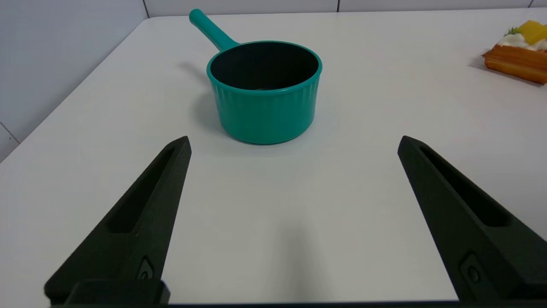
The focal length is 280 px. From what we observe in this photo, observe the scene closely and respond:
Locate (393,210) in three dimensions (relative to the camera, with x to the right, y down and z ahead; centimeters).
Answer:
(9.2, 4.2, 21.9)

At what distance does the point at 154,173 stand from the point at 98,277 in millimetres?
41

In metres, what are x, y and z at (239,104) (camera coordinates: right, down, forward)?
(-0.034, -0.047, 0.245)

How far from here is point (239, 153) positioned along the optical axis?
27.1 cm

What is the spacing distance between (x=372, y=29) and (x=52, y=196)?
53.5 centimetres

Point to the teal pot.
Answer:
(264,87)

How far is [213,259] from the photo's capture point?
194mm

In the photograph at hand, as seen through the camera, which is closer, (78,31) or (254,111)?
(254,111)

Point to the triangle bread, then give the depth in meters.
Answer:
[518,53], 0.350 meters

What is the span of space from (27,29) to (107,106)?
0.11 m

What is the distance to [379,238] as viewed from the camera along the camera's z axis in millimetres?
202

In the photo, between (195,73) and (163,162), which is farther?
(195,73)

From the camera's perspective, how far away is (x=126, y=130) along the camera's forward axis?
30.3 centimetres

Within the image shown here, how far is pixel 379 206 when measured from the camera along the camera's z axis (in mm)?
223

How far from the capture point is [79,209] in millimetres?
227

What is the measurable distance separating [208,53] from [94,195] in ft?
0.96

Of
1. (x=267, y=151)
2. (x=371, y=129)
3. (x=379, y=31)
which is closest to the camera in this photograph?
(x=267, y=151)

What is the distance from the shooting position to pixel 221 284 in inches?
7.12

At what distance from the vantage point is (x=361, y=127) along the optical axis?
11.72 inches
